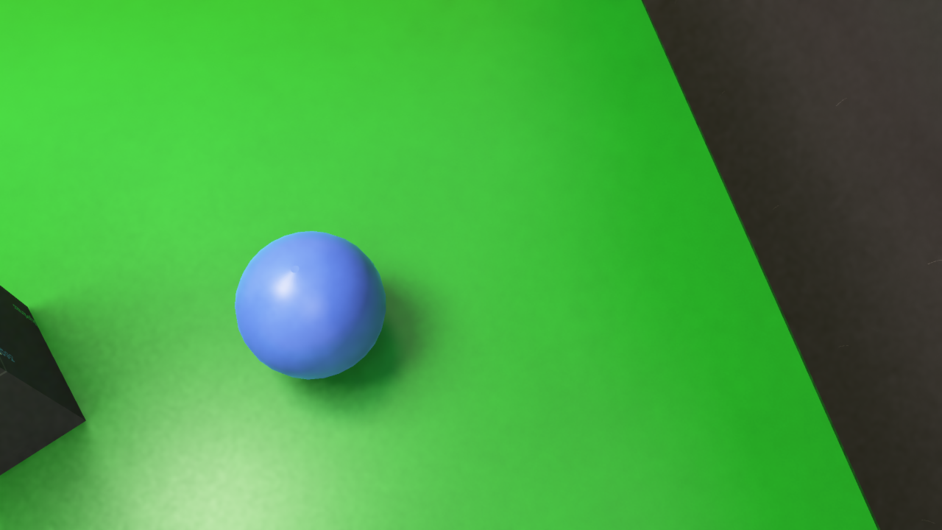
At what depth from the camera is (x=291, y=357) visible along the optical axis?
10.13 inches

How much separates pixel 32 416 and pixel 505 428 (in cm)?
17.5

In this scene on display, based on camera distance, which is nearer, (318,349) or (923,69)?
(318,349)

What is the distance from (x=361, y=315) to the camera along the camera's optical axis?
0.858 feet

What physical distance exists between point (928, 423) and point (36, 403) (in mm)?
427

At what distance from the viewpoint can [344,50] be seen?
15.17 inches

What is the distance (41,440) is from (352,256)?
0.141 m

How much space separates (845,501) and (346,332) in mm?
193

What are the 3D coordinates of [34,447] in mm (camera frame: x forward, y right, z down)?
(278, -168, 70)

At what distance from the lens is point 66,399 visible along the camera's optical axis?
11.08 inches

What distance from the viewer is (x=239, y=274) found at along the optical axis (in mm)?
319

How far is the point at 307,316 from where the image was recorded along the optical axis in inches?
9.91

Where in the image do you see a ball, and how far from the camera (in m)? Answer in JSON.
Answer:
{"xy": [310, 305], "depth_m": 0.252}

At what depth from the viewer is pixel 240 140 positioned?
35.7 centimetres

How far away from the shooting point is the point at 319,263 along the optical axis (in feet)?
0.843

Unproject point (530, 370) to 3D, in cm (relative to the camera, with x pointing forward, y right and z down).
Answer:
(29.4, 2.4, 4.3)

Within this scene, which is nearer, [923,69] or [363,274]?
[363,274]
